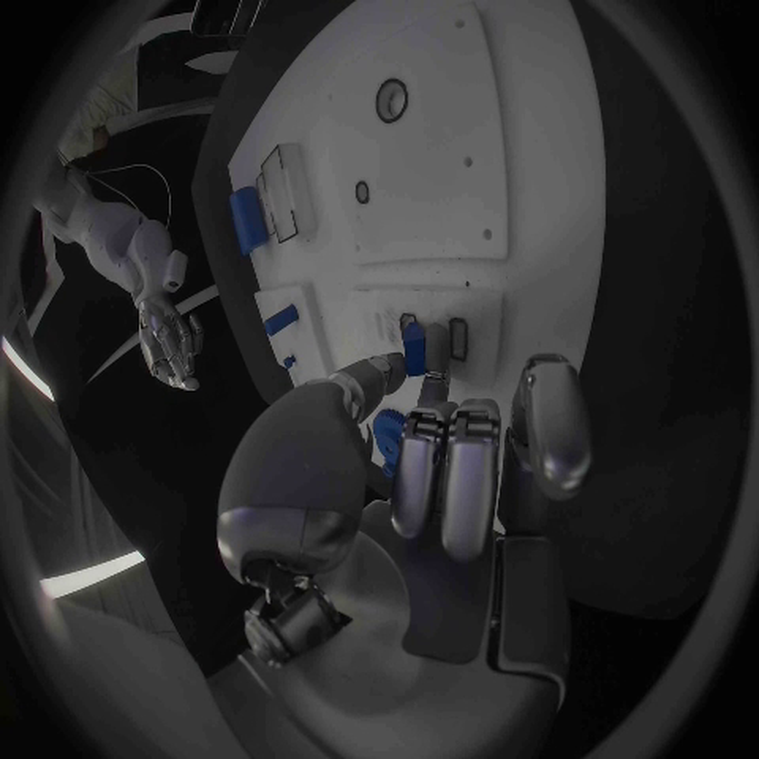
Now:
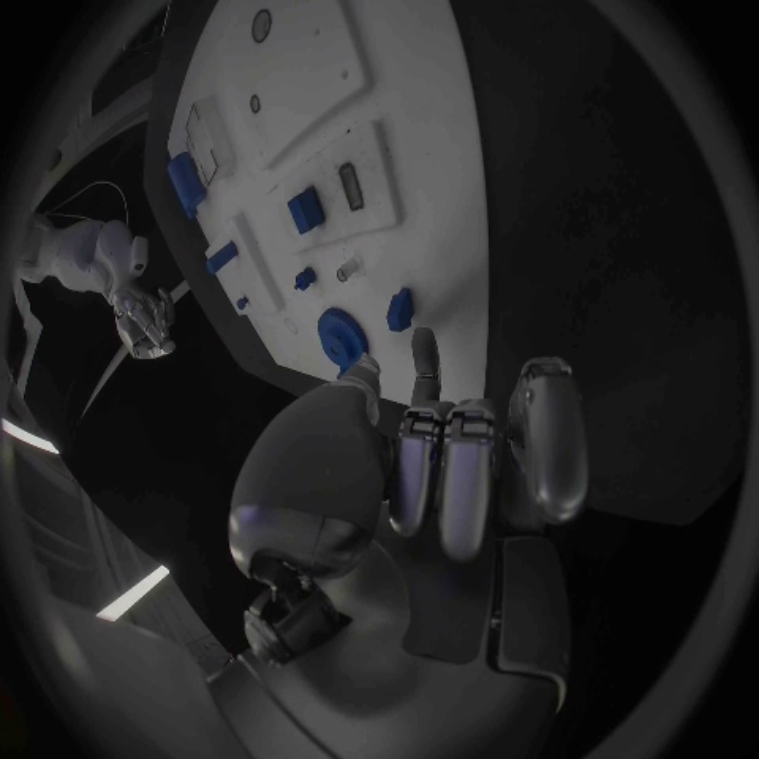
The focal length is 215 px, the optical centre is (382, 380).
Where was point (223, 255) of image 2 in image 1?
[282, 318]
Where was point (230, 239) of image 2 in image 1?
[291, 302]
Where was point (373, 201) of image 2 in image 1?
[477, 363]
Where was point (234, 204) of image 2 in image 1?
[303, 271]
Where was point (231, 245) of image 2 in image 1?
[292, 310]
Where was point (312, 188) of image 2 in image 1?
[413, 318]
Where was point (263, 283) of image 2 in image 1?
[321, 361]
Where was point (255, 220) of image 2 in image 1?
[326, 300]
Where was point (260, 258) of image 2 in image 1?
[322, 336]
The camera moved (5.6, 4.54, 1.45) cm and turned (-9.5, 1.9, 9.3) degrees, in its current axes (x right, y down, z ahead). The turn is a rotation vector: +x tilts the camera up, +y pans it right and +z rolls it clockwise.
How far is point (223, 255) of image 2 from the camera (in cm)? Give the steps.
Same point in image 1: (282, 318)
Lens distortion: too large to triangulate
Depth: about 18.6 cm
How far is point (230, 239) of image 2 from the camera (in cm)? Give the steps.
Same point in image 1: (291, 302)
Lens distortion: too large to triangulate
Depth: about 19.4 cm
